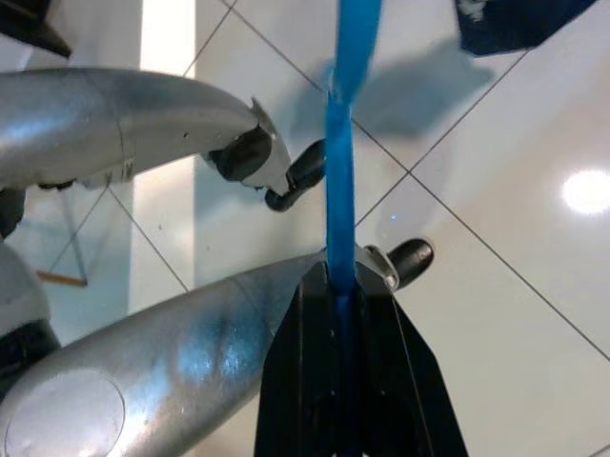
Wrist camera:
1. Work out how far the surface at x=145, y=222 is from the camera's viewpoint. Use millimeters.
1027 millimeters, roughly.
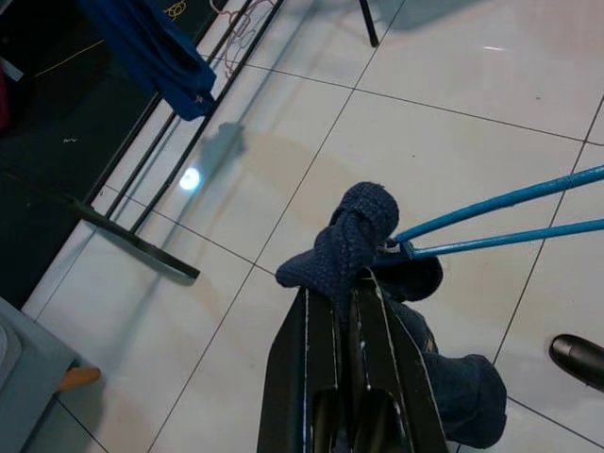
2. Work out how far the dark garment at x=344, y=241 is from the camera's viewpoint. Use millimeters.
90 millimeters, roughly.
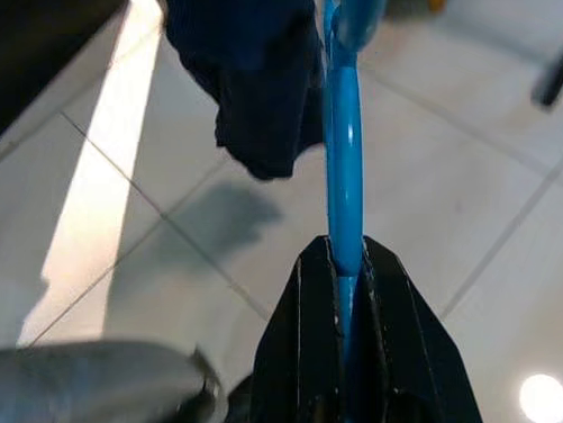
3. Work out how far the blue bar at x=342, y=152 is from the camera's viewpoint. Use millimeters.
89 millimeters, roughly.
